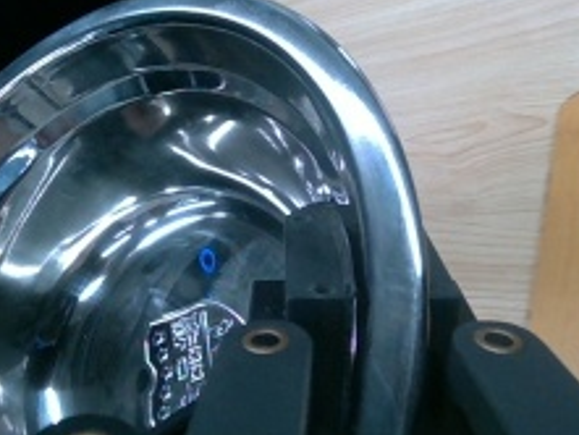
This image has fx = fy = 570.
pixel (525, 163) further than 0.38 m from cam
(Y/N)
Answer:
N.
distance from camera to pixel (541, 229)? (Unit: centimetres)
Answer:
20.5 cm.
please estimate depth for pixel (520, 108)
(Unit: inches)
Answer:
9.8 in.
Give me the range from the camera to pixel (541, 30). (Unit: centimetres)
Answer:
27.6 cm.
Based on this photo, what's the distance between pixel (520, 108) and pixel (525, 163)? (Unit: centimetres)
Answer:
3.4 cm.
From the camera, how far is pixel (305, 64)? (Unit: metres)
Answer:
0.094 m.
